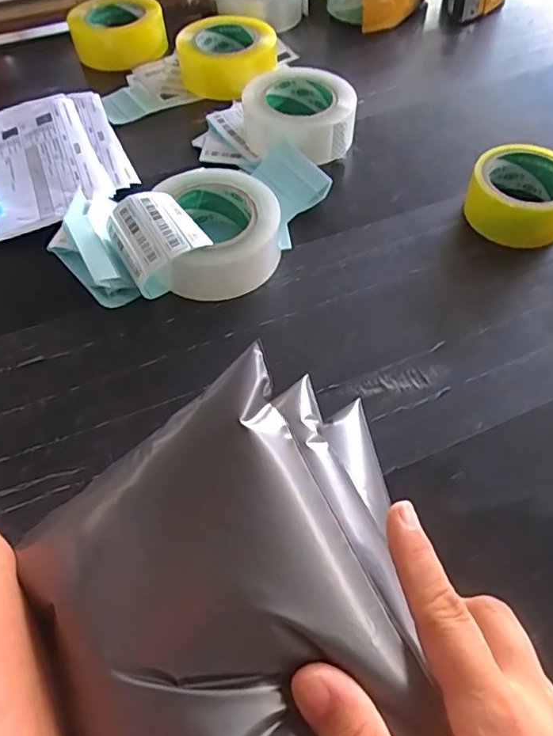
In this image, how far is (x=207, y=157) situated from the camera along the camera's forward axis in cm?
56.2

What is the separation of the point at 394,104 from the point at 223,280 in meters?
0.330

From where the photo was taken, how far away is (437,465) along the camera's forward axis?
0.398 metres

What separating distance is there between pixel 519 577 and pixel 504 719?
0.186m

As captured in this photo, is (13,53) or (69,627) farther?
(13,53)

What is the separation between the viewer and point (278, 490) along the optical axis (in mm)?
214

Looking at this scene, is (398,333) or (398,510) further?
(398,333)

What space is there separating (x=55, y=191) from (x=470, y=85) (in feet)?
1.565

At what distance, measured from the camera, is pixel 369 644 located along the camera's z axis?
0.680 feet

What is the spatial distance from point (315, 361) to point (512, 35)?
53.7 cm

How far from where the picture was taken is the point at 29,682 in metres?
0.208

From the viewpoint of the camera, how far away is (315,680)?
20.3cm

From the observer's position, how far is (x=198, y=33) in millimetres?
580

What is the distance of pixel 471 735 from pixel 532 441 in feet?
0.843

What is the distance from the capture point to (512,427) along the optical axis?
1.351 ft

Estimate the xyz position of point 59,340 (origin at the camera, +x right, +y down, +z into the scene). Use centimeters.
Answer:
(-17.4, -2.2, 44.7)

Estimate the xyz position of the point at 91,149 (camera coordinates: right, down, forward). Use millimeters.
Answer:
(-182, -215, 539)

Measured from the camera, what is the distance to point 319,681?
0.664ft

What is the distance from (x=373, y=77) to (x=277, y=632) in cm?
64.7

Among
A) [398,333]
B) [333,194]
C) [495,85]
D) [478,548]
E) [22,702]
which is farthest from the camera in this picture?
[495,85]

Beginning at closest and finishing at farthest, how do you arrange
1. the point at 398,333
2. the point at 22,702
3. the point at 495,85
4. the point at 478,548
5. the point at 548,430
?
the point at 22,702 → the point at 478,548 → the point at 548,430 → the point at 398,333 → the point at 495,85

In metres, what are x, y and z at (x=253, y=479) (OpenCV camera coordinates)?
(-0.009, 0.043, 0.216)

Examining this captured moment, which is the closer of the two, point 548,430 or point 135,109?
point 548,430
